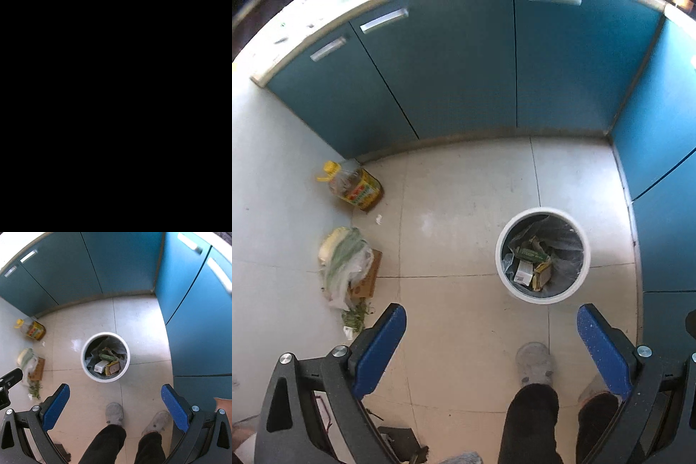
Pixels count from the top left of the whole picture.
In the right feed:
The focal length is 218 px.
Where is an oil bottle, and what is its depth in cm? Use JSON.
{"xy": [355, 186], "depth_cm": 72.6}
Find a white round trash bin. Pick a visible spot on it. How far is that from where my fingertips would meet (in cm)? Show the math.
Where the fingertips would meet: at (488, 299), depth ≈ 13.1 cm
White round trash bin: at (582, 235), depth ≈ 52.0 cm
Ahead = object depth - fingertip depth = 52.0 - 13.1 = 38.9 cm
Right of the fingertips ≈ 23.7 cm
Down from the fingertips ≈ -5.0 cm
Total distance = sqrt(ahead^2 + right^2 + down^2) = sqrt(38.9^2 + 23.7^2 + (-5.0)^2) = 45.8 cm
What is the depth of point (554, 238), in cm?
62.0
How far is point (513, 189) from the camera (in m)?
0.844
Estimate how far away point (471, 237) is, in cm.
82.6
